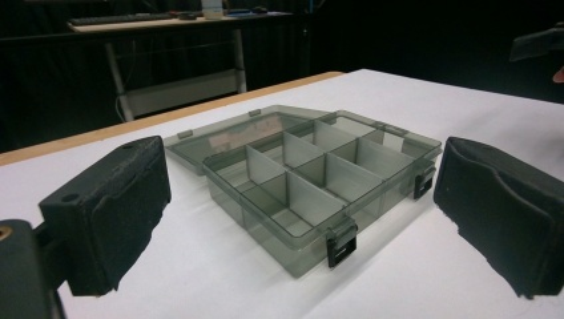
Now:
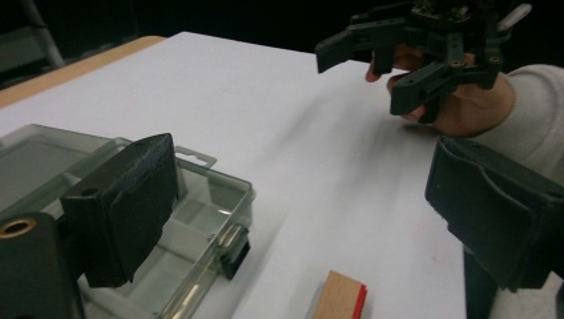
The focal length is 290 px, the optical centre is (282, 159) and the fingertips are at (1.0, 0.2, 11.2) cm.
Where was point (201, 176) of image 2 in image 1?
[399, 137]
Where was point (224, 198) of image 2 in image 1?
[412, 152]
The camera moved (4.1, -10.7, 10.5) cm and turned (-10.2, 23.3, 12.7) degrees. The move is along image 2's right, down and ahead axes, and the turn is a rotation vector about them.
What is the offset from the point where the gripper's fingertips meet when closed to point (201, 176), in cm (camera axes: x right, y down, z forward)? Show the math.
In image 1: (399, 137)
Lens distortion: small
With the camera's turn undone = (399, 137) rotated by (10.2, -23.3, -12.7) degrees = (265, 75)
Parallax in y = 75 − 176 = -101 px
Pixels from centre = 75 − 159 = -84 px
Depth = (focal length × move down − pixels from centre × move ahead) / parallax = (290 × (-10.7) − (-84) × 10.5) / (-101) = (-3103 − (-882)) / (-101) = -2221 / (-101) = 22.0 cm
Right of the camera = (x − centre x) × depth / focal length = (201 − 282) × 22.0 / 290 = -6.1 cm
Down from the camera = (y − centre y) × depth / focal length = (176 − 159) × 22.0 / 290 = 1.3 cm
From the fingertips = (right, down, depth) − fingertips = (-6.1, 1.3, 22.0) − (1.0, 0.2, 11.2) = (-7.1, 1.1, 10.8) cm
Between the fingers? no
